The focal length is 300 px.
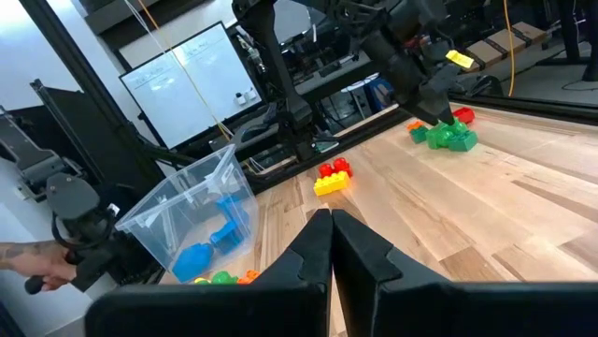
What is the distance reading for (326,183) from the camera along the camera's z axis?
584 millimetres

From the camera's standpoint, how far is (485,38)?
340.5 centimetres

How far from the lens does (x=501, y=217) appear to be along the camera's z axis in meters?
0.330

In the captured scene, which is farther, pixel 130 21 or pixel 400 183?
pixel 130 21

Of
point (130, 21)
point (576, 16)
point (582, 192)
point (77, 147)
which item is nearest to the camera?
point (582, 192)

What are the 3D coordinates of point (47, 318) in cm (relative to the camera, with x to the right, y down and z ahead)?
(-191.8, 111.3, 223.8)

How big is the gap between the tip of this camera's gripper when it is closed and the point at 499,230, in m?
0.287

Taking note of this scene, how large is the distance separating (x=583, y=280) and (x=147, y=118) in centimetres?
378.3

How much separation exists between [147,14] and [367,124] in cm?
342.4

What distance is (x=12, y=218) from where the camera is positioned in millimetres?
2013

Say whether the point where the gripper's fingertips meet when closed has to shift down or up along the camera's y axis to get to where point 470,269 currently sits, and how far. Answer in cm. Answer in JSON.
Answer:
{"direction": "down", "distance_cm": 7.8}

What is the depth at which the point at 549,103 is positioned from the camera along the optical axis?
0.479 m

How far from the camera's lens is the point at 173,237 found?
50.3 centimetres

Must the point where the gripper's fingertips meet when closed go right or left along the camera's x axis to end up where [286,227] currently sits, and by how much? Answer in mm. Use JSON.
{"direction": "left", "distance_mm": 43}

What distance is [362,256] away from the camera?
0.069 metres

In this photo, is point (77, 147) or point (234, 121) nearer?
point (77, 147)

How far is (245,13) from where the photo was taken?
0.607 metres

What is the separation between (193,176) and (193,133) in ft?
9.937

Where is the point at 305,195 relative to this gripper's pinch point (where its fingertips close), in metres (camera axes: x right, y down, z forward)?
(-0.009, 0.036, 0.519)

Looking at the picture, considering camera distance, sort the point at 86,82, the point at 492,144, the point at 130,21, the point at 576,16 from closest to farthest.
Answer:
1. the point at 492,144
2. the point at 86,82
3. the point at 576,16
4. the point at 130,21

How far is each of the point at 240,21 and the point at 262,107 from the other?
2.940m

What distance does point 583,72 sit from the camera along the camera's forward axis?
2.590 meters

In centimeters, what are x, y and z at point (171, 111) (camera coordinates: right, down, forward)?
(-149.7, -64.0, 339.9)

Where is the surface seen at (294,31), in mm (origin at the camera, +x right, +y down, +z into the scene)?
(-111, -1557, 3431)

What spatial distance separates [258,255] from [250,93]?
3184 mm

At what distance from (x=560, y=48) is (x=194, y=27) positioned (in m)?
4.137

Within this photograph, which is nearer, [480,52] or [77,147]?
[77,147]
